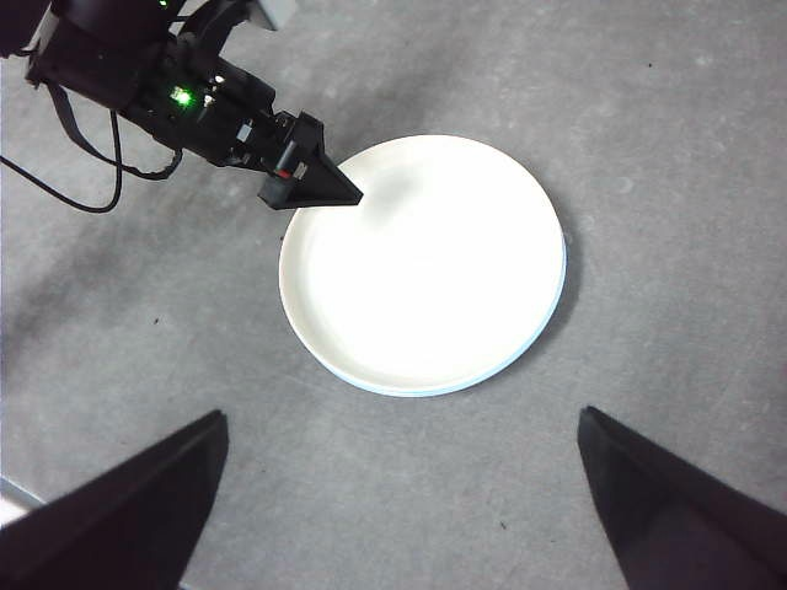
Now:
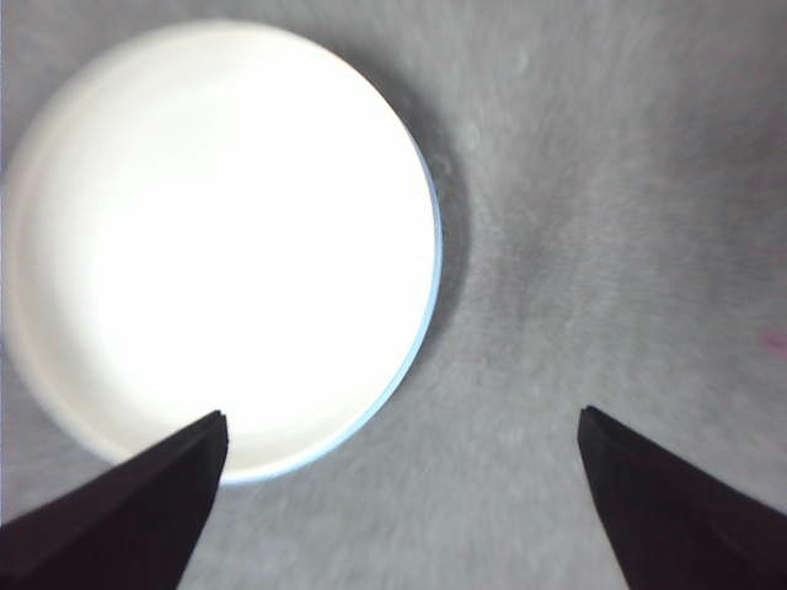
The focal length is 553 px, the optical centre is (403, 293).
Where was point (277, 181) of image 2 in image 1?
[455, 232]
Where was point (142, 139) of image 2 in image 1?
[374, 197]
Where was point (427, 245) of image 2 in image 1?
[554, 274]
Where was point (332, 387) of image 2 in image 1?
[472, 358]
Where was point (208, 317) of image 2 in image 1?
[393, 306]
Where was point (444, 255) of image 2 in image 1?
[562, 291]
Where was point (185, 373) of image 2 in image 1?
[371, 337]
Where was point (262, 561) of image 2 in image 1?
[399, 471]
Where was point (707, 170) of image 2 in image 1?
[751, 263]
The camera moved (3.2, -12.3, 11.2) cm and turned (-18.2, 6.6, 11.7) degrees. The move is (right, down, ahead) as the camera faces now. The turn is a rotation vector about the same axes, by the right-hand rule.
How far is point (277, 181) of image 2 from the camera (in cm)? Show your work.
Match in image 1: (455, 232)
Lens distortion: small
Corrected for the turn = (455, 232) rotated by (18.2, -6.6, -11.7) degrees = (359, 39)
Parallax in y = 39 - 181 = -142 px
Pixels from centre = 39 - 293 = -254 px
Depth = (focal length * move down - pixels from centre * move ahead) / parallax = (553 * (-12.3) - (-254) * 11.2) / (-142) = (-6801.9 - (-2844.8)) / (-142) = -3957.1 / (-142) = 27.9 cm
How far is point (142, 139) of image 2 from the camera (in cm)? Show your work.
Match in image 1: (374, 197)
Lens distortion: small
Corrected for the turn = (374, 197) rotated by (18.2, -6.6, -11.7) degrees = (261, 13)
Parallax in y = 13 - 139 = -126 px
Pixels from centre = 13 - 293 = -280 px
Depth = (focal length * move down - pixels from centre * move ahead) / parallax = (553 * (-12.3) - (-280) * 11.2) / (-126) = (-6801.9 - (-3136)) / (-126) = -3665.9 / (-126) = 29.1 cm
